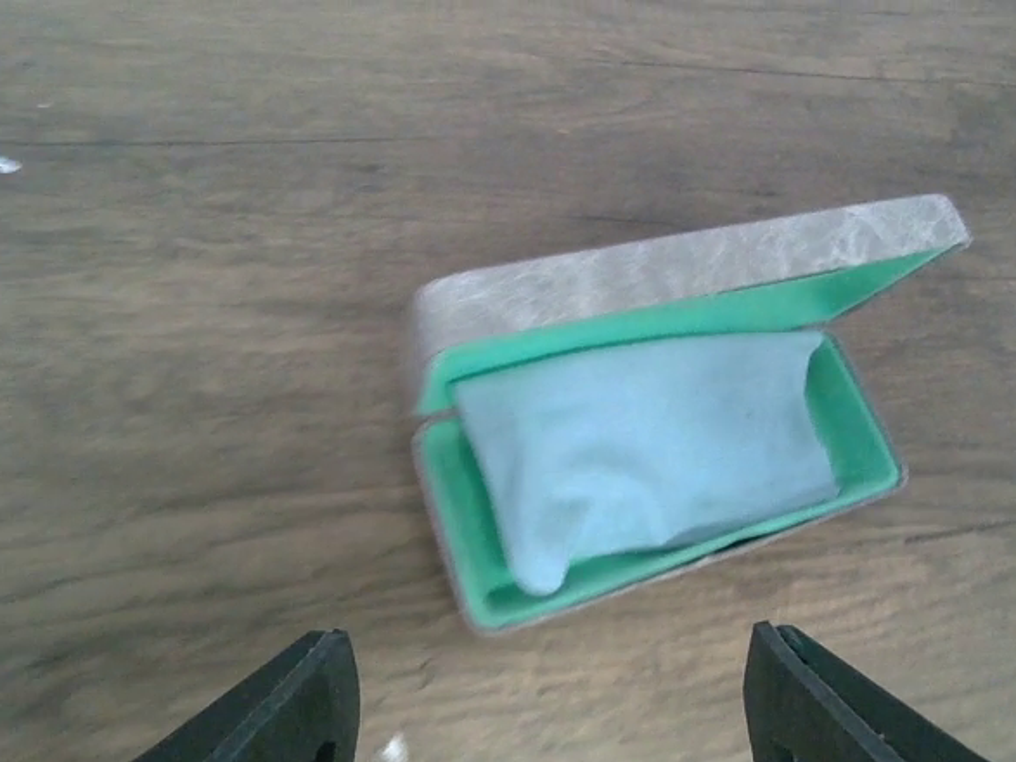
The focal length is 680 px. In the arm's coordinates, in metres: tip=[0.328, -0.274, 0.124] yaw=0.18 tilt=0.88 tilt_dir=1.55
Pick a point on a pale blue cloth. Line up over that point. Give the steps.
Pale blue cloth: pixel (655, 442)
Going straight down, the gripper lands at: (461, 697)
Gap right in the picture ≈ 0.058 m
Gap up in the picture ≈ 0.078 m
Picture right, in the arm's axes = (cos(yaw), sin(yaw)) = (cos(0.18), sin(0.18)) = (0.984, 0.179)
Picture up, in the arm's axes = (-sin(yaw), cos(yaw)) = (-0.179, 0.984)
Move = gap right × picture right + gap up × picture up = 0.058 × (0.984, 0.179) + 0.078 × (-0.179, 0.984) = (0.043, 0.087) m
Target = tip + move = (0.328, -0.274) + (0.043, 0.087) = (0.371, -0.187) m
Length of the move = √(0.043² + 0.087²) = 0.097 m
Lined up already (within 0.02 m)? 0.097 ≥ 0.02, so no
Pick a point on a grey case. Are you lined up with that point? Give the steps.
Grey case: pixel (681, 277)
Going straight down, the gripper lands at: (461, 697)
Gap right in the picture ≈ 0.038 m
Gap up in the picture ≈ 0.091 m
Picture right, in the arm's axes = (cos(yaw), sin(yaw)) = (cos(0.18), sin(0.18)) = (0.984, 0.179)
Picture up, in the arm's axes = (-sin(yaw), cos(yaw)) = (-0.179, 0.984)
Move = gap right × picture right + gap up × picture up = 0.038 × (0.984, 0.179) + 0.091 × (-0.179, 0.984) = (0.021, 0.096) m
Target = tip + move = (0.328, -0.274) + (0.021, 0.096) = (0.349, -0.178) m
Length of the move = √(0.021² + 0.096²) = 0.098 m
Lined up (within 0.02 m)? 0.098 ≥ 0.02, so no
